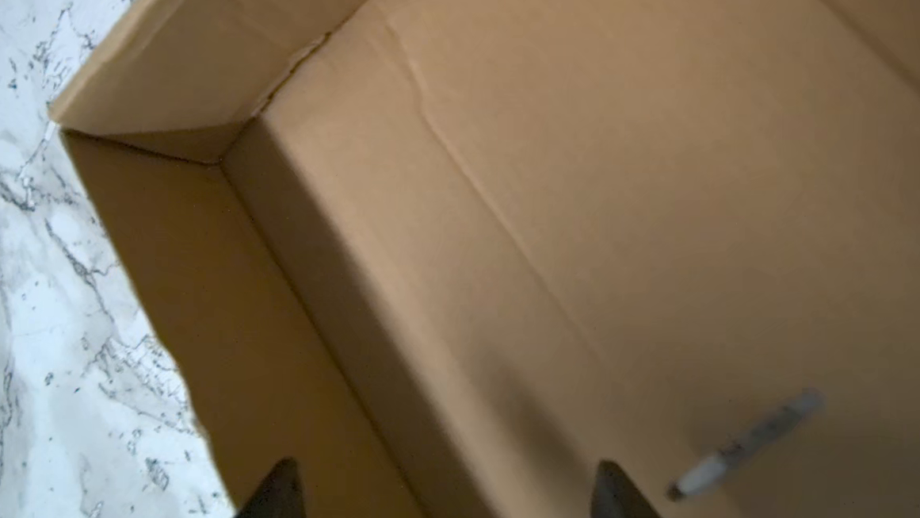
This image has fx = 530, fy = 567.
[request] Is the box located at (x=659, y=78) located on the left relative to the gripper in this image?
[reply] no
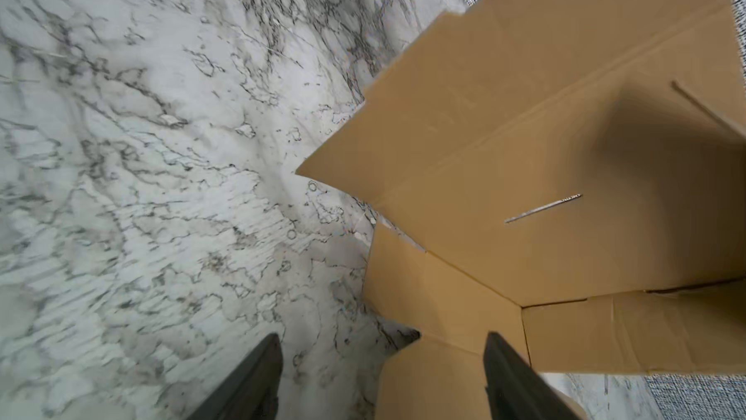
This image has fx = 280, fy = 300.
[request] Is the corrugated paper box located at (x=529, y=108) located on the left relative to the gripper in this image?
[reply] no
